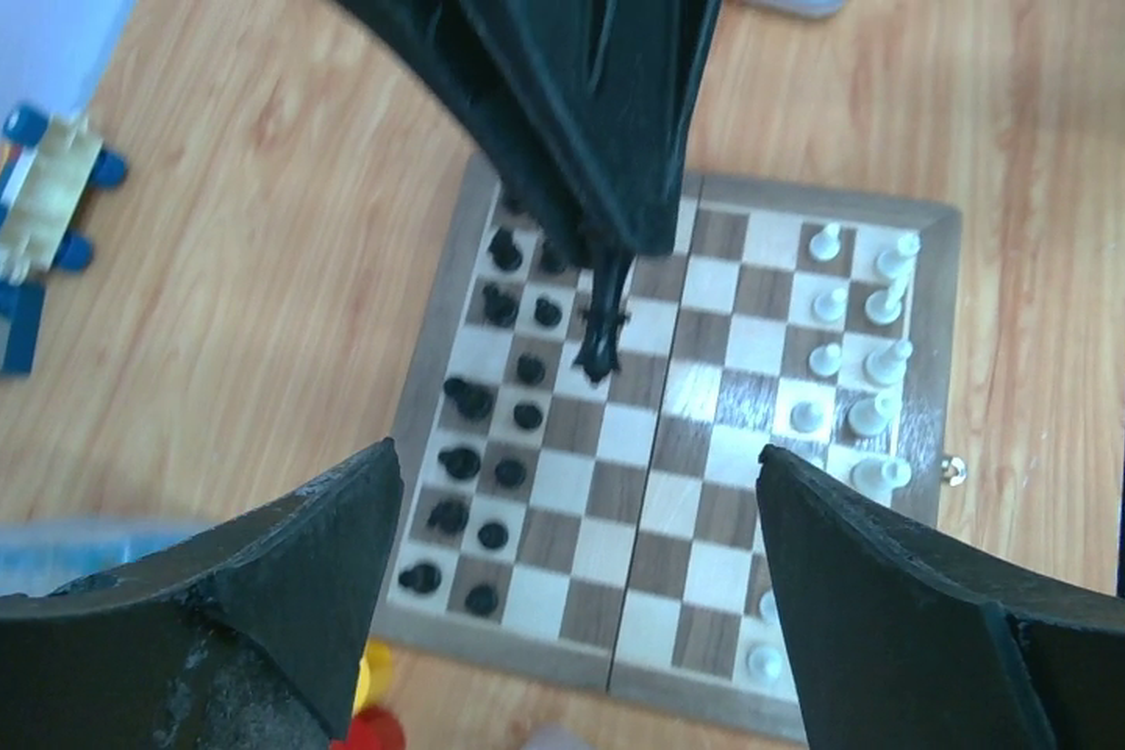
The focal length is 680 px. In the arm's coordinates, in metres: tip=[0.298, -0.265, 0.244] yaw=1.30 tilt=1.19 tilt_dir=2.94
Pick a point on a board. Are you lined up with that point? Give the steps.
Board: at (625, 577)
Where the gripper would land if lowered vertically: (646, 530)
Error right in the picture ≈ -0.010 m
Error up in the picture ≈ -0.023 m
Picture right, in the arm's axes = (cos(yaw), sin(yaw)) = (cos(1.30), sin(1.30)) = (0.267, 0.964)
Picture up, in the arm's axes = (-sin(yaw), cos(yaw)) = (-0.964, 0.267)
Move = error right · picture right + error up · picture up = -0.010 · (0.267, 0.964) + (-0.023) · (-0.964, 0.267) = (0.020, -0.016) m
New position = tip + move = (0.298, -0.265) + (0.020, -0.016) = (0.318, -0.281) m
Distance to move = √(0.020² + (-0.016)²) = 0.026 m
Lined up (within 0.02 m)? 0.026 ≥ 0.02, so no
